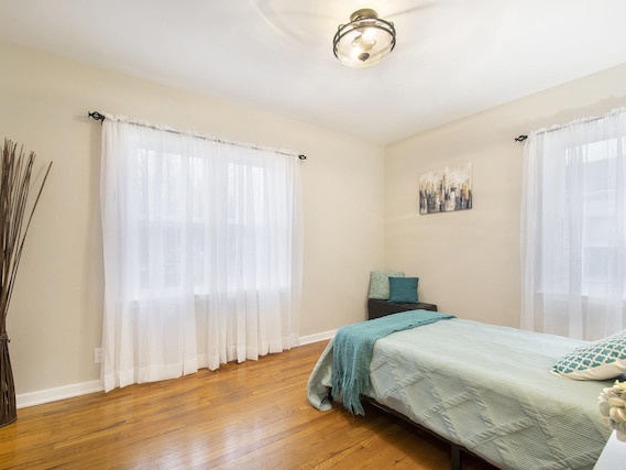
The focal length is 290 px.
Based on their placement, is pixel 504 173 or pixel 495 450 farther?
pixel 504 173

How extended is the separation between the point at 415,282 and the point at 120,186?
346cm

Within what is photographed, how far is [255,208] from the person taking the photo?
10.3 feet

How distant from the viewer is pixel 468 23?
2007mm

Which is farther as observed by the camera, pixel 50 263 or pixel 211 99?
pixel 211 99

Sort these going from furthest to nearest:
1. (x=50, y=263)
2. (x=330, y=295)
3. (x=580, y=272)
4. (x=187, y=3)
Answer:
(x=330, y=295)
(x=580, y=272)
(x=50, y=263)
(x=187, y=3)

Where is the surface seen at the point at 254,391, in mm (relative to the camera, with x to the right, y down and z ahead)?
(-490, 1295, 2385)

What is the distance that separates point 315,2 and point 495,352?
7.78 feet

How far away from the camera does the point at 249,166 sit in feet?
10.1

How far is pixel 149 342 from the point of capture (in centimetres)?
248

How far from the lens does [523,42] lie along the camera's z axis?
7.25 feet

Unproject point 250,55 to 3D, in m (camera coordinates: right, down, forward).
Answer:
(-0.51, -1.43, 2.30)

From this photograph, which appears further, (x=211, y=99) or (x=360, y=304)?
(x=360, y=304)

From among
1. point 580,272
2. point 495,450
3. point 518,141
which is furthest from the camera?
point 518,141

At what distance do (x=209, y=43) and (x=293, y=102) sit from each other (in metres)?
1.09

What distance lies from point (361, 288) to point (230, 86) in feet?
9.85

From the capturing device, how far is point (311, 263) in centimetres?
369

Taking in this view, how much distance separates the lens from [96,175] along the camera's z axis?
235 cm

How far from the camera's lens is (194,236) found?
8.93ft

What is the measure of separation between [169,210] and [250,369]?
1699 mm

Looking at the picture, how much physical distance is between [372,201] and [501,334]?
253 centimetres

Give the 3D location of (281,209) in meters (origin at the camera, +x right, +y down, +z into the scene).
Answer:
(-0.37, -0.29, 3.30)

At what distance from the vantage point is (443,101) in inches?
123
